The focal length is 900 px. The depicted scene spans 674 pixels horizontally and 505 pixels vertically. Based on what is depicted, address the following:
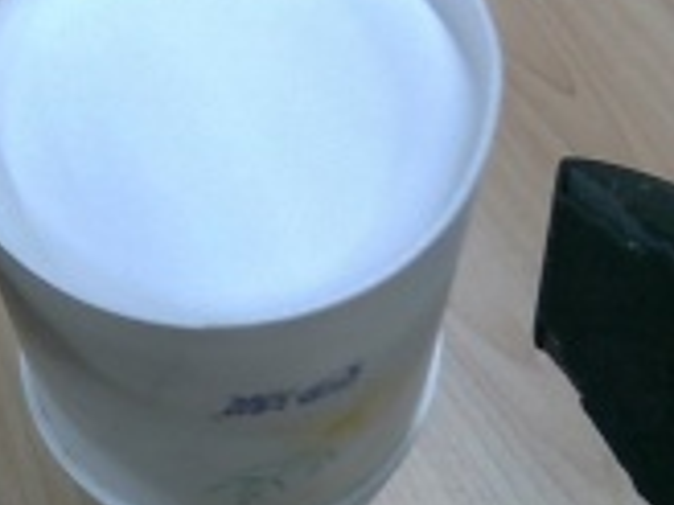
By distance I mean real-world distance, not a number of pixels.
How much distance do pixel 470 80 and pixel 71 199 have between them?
4.5 centimetres

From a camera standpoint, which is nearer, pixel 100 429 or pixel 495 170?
pixel 100 429

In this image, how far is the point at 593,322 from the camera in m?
0.096

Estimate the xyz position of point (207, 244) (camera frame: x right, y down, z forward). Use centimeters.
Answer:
(-1.3, -0.1, 9.0)

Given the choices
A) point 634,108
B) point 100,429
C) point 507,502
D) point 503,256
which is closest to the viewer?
point 100,429

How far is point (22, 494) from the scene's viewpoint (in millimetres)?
237

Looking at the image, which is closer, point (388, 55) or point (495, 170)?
point (388, 55)

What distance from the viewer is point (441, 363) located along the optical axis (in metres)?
0.263

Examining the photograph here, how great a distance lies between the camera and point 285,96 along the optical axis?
0.097 m

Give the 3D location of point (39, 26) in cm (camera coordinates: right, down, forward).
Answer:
(-3.4, -2.6, 9.7)

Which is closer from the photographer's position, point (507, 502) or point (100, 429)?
point (100, 429)

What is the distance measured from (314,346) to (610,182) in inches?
1.35

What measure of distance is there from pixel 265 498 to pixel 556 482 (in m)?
0.142

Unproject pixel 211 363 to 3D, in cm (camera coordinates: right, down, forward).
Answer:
(-1.3, 1.1, 9.2)

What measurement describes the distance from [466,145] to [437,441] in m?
0.170

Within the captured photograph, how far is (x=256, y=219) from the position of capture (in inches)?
3.60

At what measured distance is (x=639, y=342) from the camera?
0.297 ft

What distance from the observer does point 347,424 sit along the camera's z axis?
117mm

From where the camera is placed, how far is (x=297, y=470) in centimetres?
12.4

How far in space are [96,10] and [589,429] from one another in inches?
7.88

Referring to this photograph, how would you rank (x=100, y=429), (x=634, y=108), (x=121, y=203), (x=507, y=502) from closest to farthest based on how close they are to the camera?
1. (x=121, y=203)
2. (x=100, y=429)
3. (x=507, y=502)
4. (x=634, y=108)

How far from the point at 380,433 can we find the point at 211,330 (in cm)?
5.1

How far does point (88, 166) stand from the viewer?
0.092m
